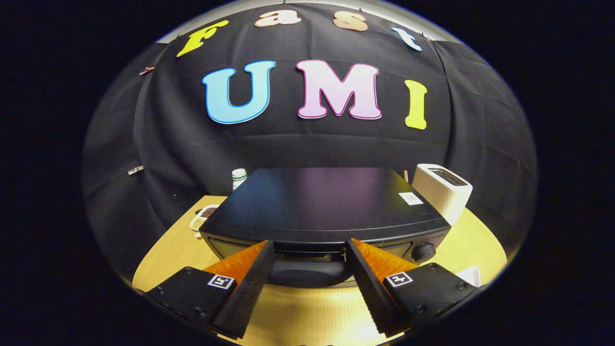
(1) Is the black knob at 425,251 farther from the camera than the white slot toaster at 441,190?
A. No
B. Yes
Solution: A.
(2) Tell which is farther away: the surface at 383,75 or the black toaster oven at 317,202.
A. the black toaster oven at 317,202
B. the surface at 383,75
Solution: B.
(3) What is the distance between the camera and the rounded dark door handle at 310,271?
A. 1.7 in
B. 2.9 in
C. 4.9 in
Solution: C.
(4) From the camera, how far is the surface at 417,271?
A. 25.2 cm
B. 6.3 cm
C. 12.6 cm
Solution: B.
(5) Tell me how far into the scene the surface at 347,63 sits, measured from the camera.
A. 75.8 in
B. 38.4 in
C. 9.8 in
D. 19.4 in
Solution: D.
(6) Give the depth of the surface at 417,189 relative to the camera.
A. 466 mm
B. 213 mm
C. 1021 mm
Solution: A.
